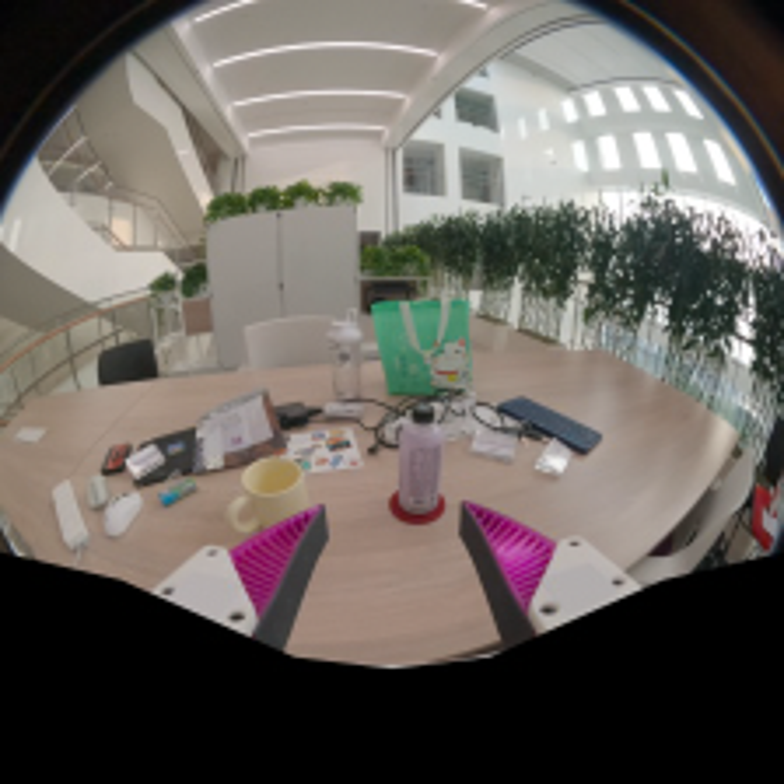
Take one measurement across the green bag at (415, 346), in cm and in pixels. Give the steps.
Real size ~ 24.1 cm
Edge pixels: (378, 349), (468, 344)
Size in pixels = sqrt((468 - 378)**2 + (349 - 344)**2) = 90 px
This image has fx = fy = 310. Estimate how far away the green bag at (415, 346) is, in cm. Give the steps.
Depth = focal length * real size / size in pixels = 310 * 24.1 / 90 = 83.0 cm
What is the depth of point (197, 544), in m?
0.34
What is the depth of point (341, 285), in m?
2.80
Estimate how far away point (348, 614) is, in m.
0.28
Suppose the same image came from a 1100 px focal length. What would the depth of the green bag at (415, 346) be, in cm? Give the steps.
Depth = focal length * real size / size in pixels = 1100 * 24.1 / 90 = 294.6 cm
